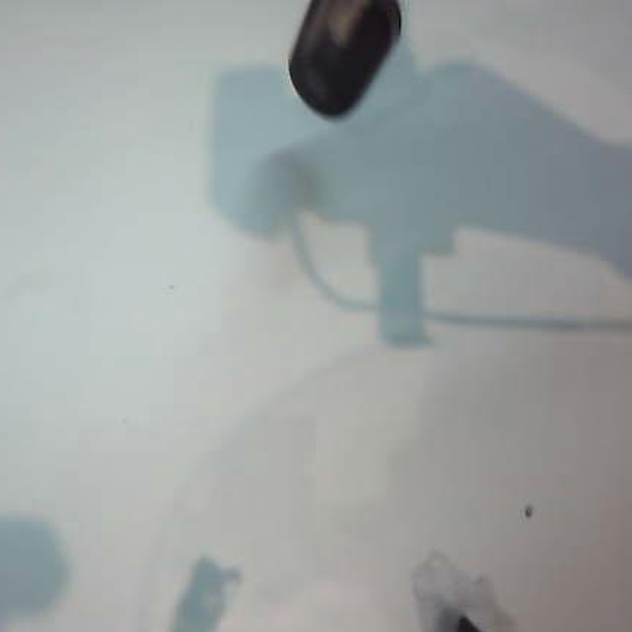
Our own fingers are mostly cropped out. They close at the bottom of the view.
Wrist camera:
Input: For the fob at column 343, row 51, what's the left/right correction for the gripper? In meters, please.
Output: right 0.043 m
Input: tcp to the fob at column 343, row 51 along the approach axis, how far
In meters, please.
Output: around 0.175 m
Input: gripper cam: up or down to line up with the fob at column 343, row 51?
Output: up
